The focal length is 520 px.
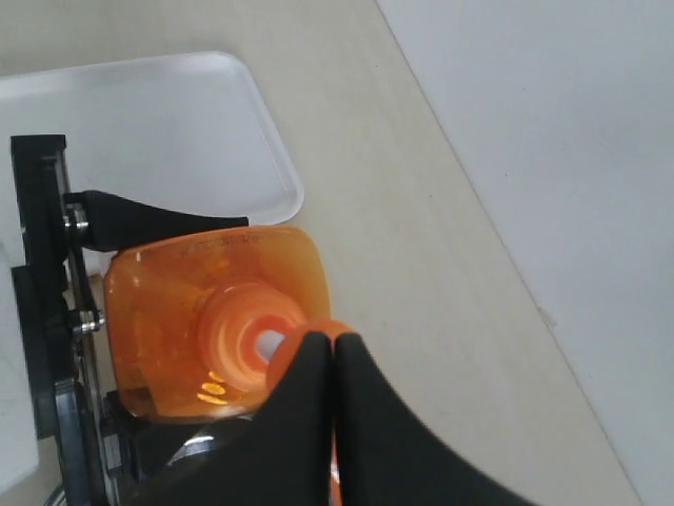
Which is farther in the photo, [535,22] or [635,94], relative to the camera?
[535,22]

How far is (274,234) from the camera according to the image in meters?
0.208

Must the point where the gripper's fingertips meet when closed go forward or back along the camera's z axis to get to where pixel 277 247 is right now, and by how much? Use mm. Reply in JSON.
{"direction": "forward", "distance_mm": 85}

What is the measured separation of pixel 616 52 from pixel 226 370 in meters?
0.361

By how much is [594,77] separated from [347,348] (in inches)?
14.83

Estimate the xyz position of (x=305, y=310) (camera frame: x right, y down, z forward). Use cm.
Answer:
(-1.1, 3.1, 20.0)

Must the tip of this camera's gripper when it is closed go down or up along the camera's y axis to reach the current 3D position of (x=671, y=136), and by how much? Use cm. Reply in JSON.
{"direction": "up", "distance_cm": 9.6}

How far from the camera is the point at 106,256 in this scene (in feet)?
0.685

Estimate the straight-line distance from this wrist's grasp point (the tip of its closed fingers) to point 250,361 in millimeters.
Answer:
51

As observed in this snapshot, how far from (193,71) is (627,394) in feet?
1.598

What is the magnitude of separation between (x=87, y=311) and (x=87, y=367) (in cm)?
2.9

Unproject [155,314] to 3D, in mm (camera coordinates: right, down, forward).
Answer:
(-66, 31, 192)

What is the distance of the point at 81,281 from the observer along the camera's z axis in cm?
20.1

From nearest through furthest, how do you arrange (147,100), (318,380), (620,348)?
(318,380) → (620,348) → (147,100)

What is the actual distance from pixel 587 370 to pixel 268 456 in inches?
18.48

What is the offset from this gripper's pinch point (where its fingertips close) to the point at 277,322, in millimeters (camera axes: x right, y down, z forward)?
(-18, -3, 47)

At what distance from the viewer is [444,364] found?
0.449 meters

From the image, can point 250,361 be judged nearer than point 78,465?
Yes

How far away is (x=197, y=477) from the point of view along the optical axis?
0.065 metres

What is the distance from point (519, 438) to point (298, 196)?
0.921 ft

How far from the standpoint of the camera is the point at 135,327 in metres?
0.194

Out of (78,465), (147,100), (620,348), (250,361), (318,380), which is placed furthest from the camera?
(147,100)

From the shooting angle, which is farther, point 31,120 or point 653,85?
point 31,120

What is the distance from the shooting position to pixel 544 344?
48.9cm

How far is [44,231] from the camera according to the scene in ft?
0.655

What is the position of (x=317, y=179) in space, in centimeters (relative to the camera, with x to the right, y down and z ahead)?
(-1.7, -5.0, 50.1)

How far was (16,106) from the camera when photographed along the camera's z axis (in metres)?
0.443
